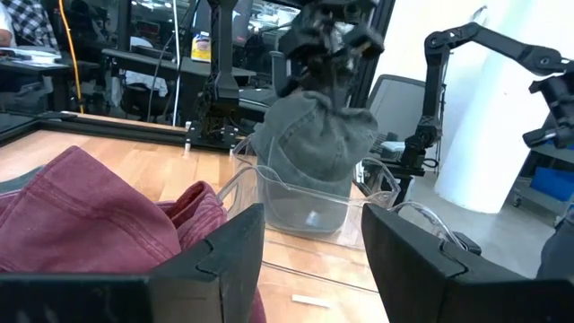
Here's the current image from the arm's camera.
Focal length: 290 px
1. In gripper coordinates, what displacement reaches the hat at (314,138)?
Right 0.023 metres, down 0.048 metres, forward 0.291 metres.
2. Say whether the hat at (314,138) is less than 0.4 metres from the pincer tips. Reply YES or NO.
YES.
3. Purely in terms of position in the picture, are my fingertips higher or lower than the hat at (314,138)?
Lower.
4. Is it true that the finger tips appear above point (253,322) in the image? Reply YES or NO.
YES.
